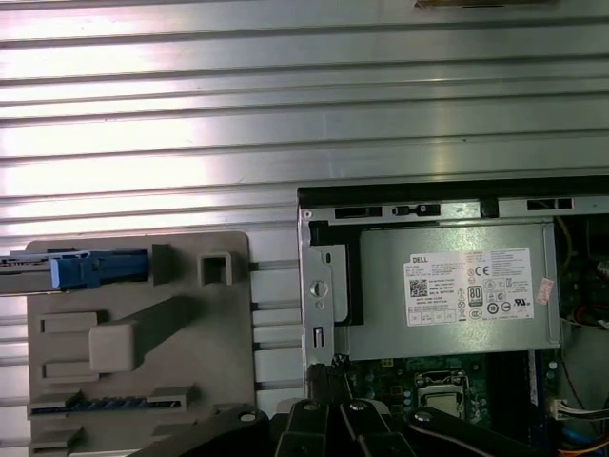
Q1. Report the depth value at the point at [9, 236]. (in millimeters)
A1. 375 millimeters

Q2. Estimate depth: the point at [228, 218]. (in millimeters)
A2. 380 millimeters

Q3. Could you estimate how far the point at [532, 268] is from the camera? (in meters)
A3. 0.224 meters

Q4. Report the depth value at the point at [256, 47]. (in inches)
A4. 15.2 inches

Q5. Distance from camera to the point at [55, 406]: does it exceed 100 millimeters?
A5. yes

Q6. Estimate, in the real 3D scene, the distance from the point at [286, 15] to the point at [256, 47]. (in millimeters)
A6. 46 millimeters

